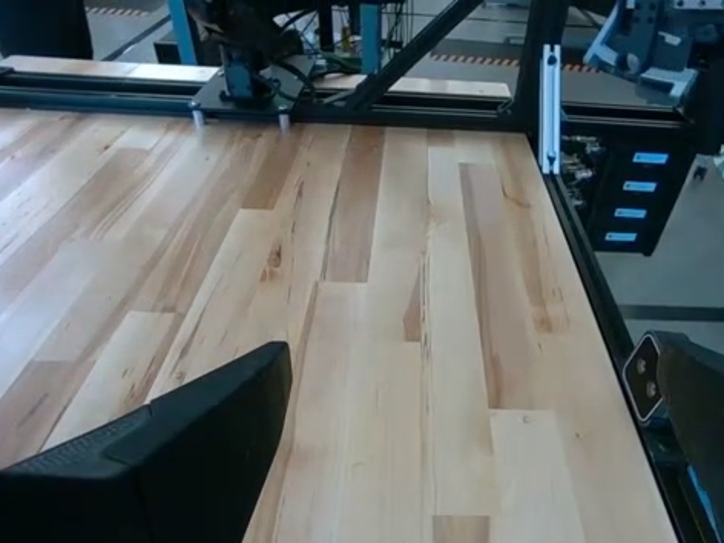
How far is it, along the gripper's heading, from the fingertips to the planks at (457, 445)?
Around 157 millimetres to go.
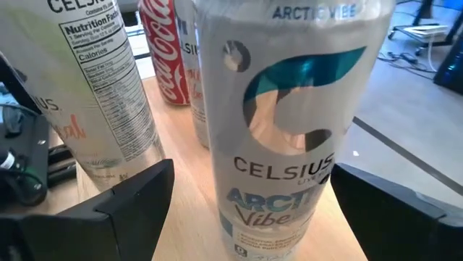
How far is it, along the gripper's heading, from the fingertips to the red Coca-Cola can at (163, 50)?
Around 145 millimetres to go.
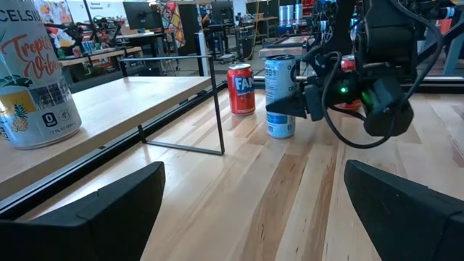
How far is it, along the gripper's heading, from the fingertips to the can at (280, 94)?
Around 344 millimetres to go.
